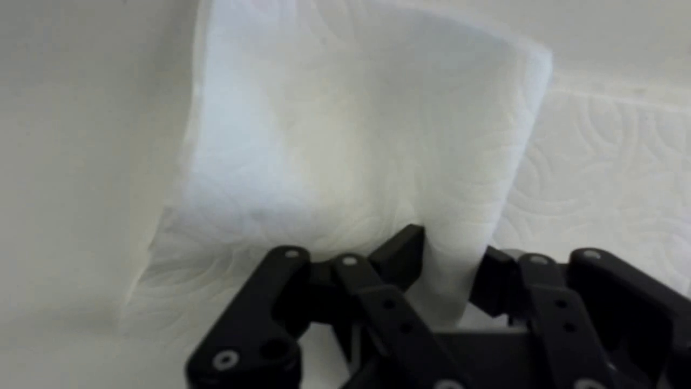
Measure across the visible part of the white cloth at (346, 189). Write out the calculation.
True size ≈ 11.1 cm
Endpoints: (192, 146), (493, 231)
Size in pixels = sqrt((493 - 192)^2 + (231 - 146)^2) = 313 px
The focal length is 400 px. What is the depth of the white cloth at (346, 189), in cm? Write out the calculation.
Depth = focal length * true size / size in pixels = 400 * 11.1 / 313 = 14.2 cm
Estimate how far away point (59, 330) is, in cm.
16.9
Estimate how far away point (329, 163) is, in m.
0.154
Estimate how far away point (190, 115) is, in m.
0.142
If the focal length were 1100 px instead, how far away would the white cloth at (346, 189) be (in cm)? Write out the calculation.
Depth = focal length * true size / size in pixels = 1100 * 11.1 / 313 = 39.0 cm
